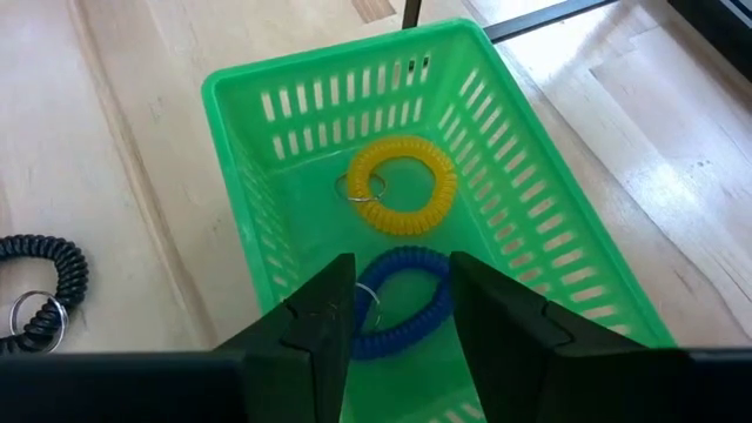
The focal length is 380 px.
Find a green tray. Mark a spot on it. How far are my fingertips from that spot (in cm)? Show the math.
Where the fingertips would meet: pixel (411, 277), depth ≈ 10.9 cm
Green tray: pixel (529, 212), depth ≈ 15.3 cm
Forward = object depth - fingertip depth = 15.3 - 10.9 = 4.4 cm
Right of the fingertips ≈ 5.2 cm
Down from the fingertips ≈ -1.8 cm
Distance = √(forward² + right² + down²) = √(4.4² + 5.2² + (-1.8)²) = 7.0 cm
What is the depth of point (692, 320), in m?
0.179
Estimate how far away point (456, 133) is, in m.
0.183
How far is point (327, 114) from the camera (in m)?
0.169
